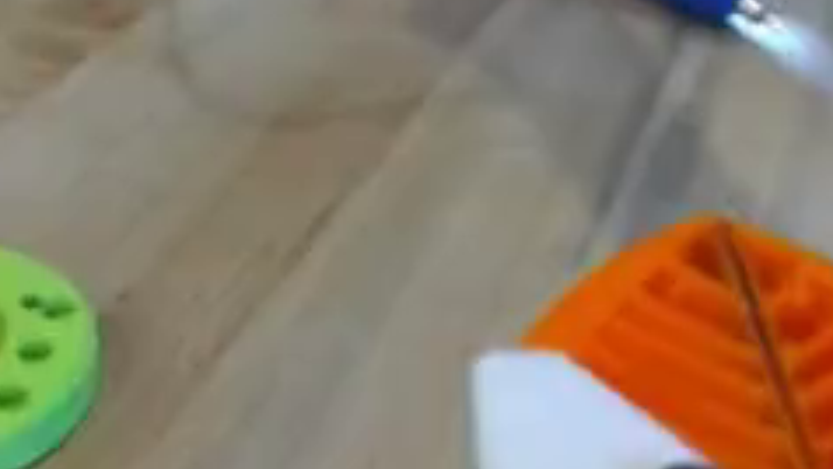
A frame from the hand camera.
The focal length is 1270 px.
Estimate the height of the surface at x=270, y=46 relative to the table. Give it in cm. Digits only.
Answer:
0.0
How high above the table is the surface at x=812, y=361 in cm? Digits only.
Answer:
20.9
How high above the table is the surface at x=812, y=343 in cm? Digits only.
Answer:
20.9
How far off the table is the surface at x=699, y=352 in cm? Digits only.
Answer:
20.8
